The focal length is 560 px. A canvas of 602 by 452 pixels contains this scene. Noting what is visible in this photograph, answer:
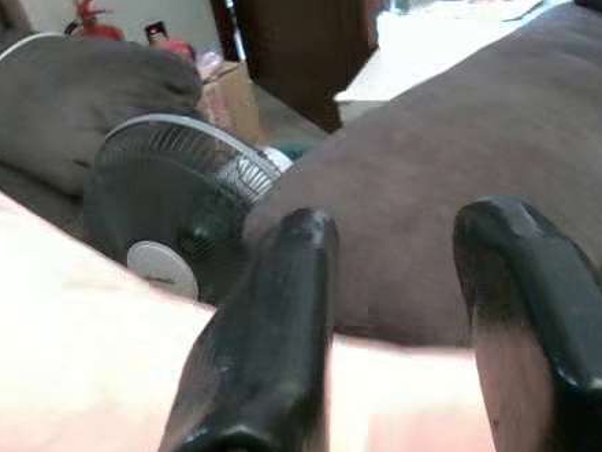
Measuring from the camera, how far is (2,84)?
0.981 meters

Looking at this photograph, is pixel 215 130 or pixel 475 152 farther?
pixel 215 130

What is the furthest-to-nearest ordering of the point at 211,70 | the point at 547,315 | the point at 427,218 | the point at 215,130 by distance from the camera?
1. the point at 211,70
2. the point at 215,130
3. the point at 427,218
4. the point at 547,315

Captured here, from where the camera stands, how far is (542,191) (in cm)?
46.8

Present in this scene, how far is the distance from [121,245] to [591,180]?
52.7cm

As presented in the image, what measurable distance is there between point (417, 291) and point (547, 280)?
344 millimetres

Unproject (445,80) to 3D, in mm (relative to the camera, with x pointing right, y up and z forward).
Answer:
(156, 157, 600)

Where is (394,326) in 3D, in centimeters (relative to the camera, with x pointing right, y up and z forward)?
(7.0, -7.5, 40.8)

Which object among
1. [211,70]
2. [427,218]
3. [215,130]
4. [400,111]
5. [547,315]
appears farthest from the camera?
[211,70]

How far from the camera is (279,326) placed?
6.2 cm

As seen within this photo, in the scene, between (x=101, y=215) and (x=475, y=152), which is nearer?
(x=475, y=152)

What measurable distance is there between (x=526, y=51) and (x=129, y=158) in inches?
19.68

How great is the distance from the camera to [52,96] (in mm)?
866

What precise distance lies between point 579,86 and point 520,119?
0.115 meters

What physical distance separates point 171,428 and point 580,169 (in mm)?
518

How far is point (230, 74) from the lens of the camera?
3.941 feet

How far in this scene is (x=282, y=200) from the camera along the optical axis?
0.477 metres

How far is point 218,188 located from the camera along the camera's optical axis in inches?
29.44

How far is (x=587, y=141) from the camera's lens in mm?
522

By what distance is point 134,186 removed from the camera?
0.721 metres

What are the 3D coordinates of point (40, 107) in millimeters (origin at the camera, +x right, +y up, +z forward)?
(-397, 180, 869)

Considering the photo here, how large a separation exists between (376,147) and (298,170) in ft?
0.239
